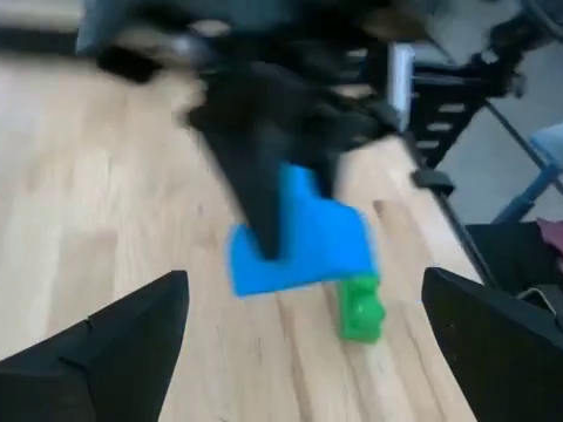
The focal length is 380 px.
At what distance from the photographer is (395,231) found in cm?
43.1

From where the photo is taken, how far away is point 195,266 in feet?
1.13

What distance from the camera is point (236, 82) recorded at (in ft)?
0.52

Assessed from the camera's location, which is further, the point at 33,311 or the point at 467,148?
the point at 467,148

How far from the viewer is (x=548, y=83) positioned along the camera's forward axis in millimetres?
2786

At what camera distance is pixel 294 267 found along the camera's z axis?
0.554 ft

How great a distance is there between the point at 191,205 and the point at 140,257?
0.08 meters

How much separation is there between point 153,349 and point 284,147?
11.1 cm

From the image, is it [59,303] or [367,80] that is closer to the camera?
[59,303]

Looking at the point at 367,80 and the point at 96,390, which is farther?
the point at 367,80

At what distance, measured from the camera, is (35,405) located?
0.153 ft

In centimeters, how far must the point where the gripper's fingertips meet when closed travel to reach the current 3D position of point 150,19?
10.6

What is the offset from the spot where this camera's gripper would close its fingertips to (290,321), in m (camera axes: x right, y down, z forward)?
(0.001, 0.077, 0.223)

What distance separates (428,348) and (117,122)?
1.347 ft

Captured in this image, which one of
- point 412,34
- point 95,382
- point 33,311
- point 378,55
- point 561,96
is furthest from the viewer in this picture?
point 561,96

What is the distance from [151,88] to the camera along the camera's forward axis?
0.50 m

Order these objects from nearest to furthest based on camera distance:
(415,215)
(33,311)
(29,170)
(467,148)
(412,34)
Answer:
(412,34) → (33,311) → (29,170) → (415,215) → (467,148)

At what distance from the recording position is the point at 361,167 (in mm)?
491

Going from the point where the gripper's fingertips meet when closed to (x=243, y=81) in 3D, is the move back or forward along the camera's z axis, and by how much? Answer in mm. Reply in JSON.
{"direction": "forward", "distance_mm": 48}

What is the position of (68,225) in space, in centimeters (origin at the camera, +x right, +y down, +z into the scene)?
(-19.6, 1.3, 34.1)

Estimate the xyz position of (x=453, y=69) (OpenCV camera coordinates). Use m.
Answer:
(0.308, -0.254, 0.691)

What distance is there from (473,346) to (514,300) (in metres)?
0.01

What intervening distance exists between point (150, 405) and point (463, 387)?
0.236 ft

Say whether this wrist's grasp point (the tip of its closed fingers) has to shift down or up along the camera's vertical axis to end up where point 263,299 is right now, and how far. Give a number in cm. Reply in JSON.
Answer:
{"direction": "down", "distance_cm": 6.0}

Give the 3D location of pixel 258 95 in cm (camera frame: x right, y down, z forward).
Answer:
(-1.0, -4.8, 15.8)

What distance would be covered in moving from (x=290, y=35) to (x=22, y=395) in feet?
0.57

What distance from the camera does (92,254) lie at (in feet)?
1.08
